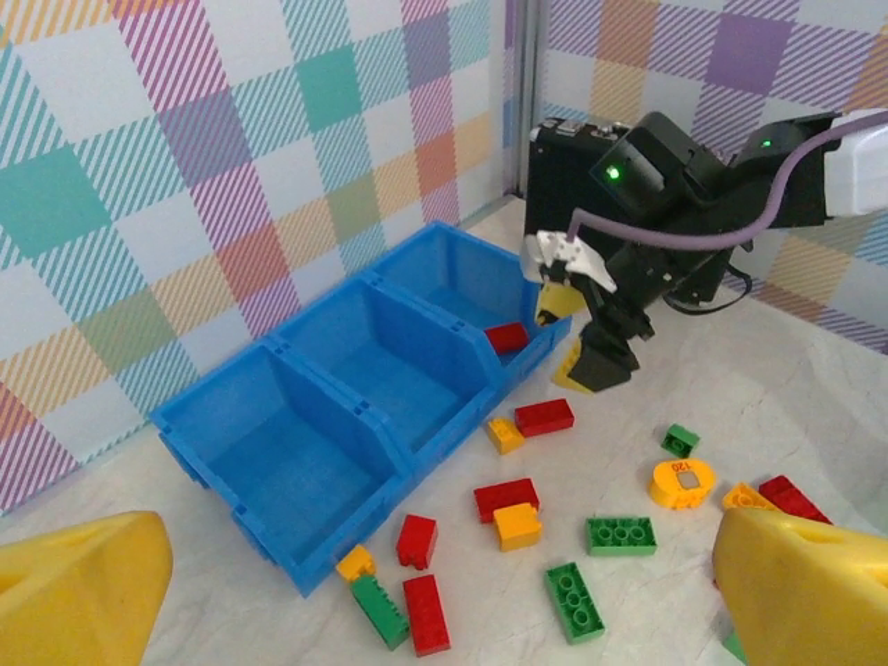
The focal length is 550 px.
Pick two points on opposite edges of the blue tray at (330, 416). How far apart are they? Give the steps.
Actual size: about 24.9 cm
Edge pixels: (300, 313), (442, 459)
Apparent size = sqrt((442 - 300)^2 + (459 - 313)^2) = 204 px
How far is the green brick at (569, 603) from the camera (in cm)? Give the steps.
Actual size: about 3.3 cm
Edge pixels: (557, 609), (590, 595)
Apparent size = sqrt((590 - 557)^2 + (609 - 595)^2) = 36 px
Depth = focal length * actual size / apparent size = 550 * 3.3 / 36 = 50.4 cm
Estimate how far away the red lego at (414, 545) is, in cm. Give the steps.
Actual size: about 4.7 cm
Edge pixels: (409, 565), (423, 517)
Apparent size = sqrt((423 - 409)^2 + (565 - 517)^2) = 50 px
Depth = focal length * actual size / apparent size = 550 * 4.7 / 50 = 51.7 cm
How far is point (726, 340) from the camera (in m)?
0.742
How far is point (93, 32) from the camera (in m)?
0.494
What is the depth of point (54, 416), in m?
0.630
